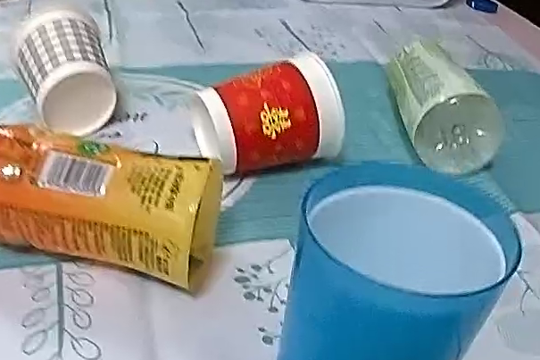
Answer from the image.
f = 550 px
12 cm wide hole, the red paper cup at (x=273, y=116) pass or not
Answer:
Yep.
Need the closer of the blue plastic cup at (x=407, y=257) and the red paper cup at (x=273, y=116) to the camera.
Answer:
The blue plastic cup.
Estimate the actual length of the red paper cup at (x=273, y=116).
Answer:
9.3 cm.
